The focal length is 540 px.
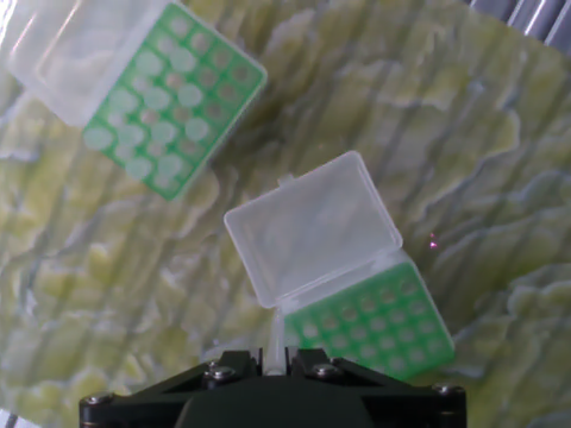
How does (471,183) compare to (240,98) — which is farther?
(471,183)

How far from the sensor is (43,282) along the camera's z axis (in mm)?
574

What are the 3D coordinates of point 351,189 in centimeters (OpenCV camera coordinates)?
(6.6, -2.4, 53.6)

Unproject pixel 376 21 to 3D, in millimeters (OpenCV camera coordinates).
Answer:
(85, -180, 503)

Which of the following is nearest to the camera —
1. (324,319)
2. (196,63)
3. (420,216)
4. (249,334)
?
(196,63)

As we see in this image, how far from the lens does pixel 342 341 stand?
0.431 meters

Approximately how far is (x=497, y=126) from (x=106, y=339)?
0.460 m

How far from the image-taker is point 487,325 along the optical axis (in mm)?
563

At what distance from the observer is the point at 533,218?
537 mm

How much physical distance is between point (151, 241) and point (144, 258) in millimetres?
20

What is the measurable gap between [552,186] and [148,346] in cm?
44.9

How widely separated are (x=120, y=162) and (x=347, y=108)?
0.228 meters

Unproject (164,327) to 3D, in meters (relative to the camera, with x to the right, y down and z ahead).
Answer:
(-0.130, 0.122, 0.581)

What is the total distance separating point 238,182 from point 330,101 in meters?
0.121

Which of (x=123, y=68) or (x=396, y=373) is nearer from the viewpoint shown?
(x=123, y=68)

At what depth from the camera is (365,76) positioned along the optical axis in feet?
1.686

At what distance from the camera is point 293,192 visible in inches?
17.99

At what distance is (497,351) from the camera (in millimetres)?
568

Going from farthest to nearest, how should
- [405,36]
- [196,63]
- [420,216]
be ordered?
[420,216] > [405,36] > [196,63]

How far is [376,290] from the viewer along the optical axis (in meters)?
0.420

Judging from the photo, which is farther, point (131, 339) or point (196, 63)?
point (131, 339)

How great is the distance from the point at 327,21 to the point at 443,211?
0.216 m

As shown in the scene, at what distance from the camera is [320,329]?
43.0cm
